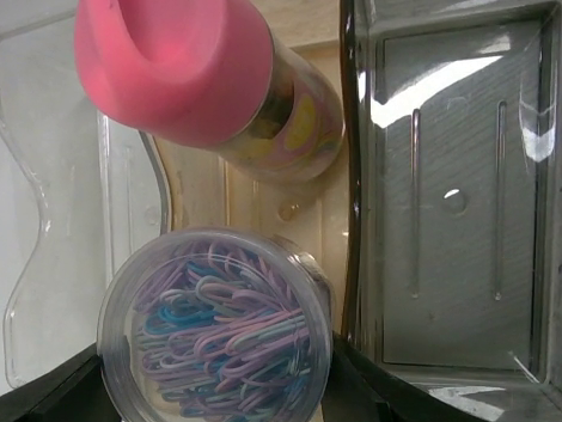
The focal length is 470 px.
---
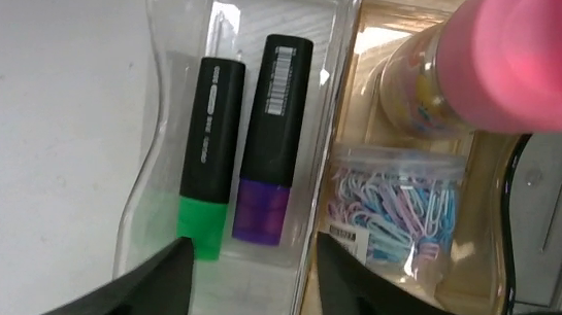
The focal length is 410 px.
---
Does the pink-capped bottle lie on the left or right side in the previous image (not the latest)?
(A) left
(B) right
A
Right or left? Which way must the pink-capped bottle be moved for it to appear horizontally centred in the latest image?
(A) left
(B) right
A
